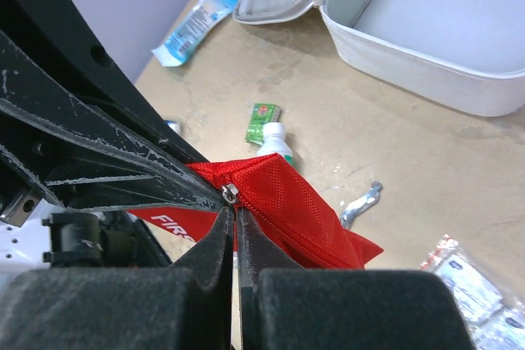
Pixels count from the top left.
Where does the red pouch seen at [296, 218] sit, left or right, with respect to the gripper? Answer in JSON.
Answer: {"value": "right"}
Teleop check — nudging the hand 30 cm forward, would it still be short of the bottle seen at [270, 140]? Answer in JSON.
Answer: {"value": false}
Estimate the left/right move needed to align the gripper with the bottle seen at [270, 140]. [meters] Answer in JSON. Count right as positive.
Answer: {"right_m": 0.042}
